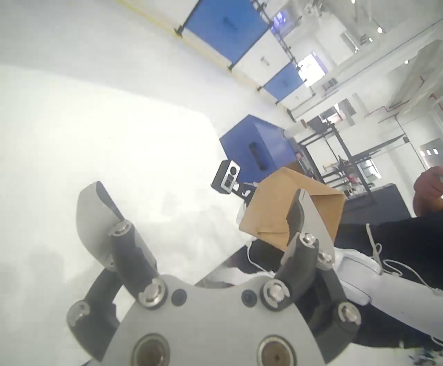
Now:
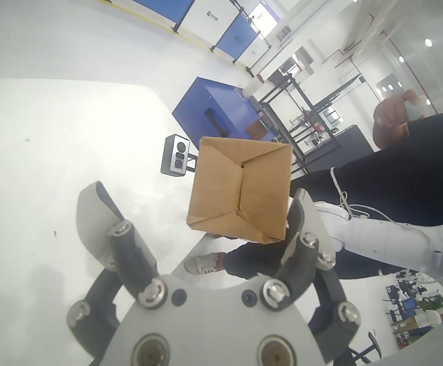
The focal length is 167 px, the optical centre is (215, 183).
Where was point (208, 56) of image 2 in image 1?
[254, 94]
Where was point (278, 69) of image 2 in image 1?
[318, 115]
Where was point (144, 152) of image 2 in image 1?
[192, 168]
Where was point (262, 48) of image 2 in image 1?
[305, 95]
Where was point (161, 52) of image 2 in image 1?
[214, 85]
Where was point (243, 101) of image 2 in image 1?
[283, 140]
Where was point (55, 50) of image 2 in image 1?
[130, 68]
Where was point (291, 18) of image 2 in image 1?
[339, 72]
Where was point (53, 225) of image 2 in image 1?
hidden
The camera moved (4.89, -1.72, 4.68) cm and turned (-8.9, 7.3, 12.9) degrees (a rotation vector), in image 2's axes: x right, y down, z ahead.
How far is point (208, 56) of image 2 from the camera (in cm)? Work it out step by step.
Match in image 1: (254, 94)
Lens distortion: small
With the camera's turn undone = (254, 94) rotated by (8.9, -7.3, -12.9) degrees = (210, 54)
Disparity in x = 210 - 208 = 2 px, too small to triangulate
Depth ≈ 385.0 cm
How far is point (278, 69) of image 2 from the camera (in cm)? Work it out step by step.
Match in image 1: (318, 115)
Lens distortion: small
With the camera's turn undone = (318, 115) rotated by (8.9, -7.3, -12.9) degrees = (278, 68)
Disparity in y = 68 - 69 = -1 px, too small to triangulate
Depth ≈ 568.9 cm
